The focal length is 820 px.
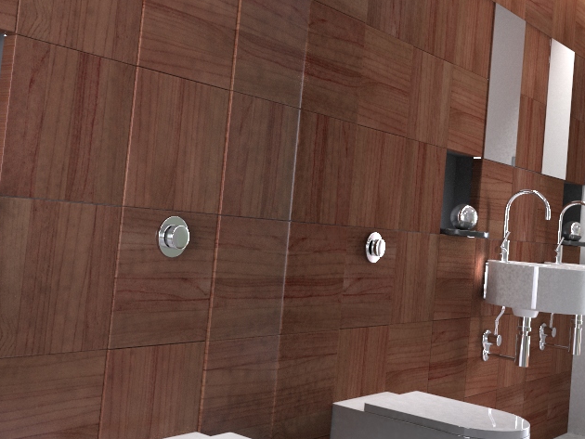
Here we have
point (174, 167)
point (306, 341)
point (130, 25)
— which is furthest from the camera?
point (306, 341)

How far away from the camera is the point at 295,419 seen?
2.27 m

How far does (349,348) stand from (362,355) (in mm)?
42

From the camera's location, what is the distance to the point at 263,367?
226 centimetres

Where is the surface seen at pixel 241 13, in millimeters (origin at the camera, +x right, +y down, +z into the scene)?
(-130, -529, 2084)

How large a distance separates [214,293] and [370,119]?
612 millimetres

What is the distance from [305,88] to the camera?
90.9 inches

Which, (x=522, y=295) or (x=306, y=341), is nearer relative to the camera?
(x=522, y=295)

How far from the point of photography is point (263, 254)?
2.23m

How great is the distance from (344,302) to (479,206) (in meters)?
0.45

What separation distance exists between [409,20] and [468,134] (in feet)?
1.15

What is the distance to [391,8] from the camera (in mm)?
2152

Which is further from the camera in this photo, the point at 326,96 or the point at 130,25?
the point at 326,96

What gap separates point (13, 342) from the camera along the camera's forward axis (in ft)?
5.37

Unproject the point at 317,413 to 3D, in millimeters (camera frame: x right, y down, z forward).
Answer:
(65, 514, 2227)

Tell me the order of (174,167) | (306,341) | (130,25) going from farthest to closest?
(306,341) > (174,167) > (130,25)

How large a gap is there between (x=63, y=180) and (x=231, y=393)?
77 cm

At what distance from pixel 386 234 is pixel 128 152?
702 millimetres

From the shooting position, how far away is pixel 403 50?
2124 millimetres

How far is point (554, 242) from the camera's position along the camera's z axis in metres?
1.87

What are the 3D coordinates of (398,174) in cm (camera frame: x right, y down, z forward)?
(27, -11, 211)

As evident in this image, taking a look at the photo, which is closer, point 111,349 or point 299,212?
point 111,349

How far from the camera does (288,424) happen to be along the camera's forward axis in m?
2.28
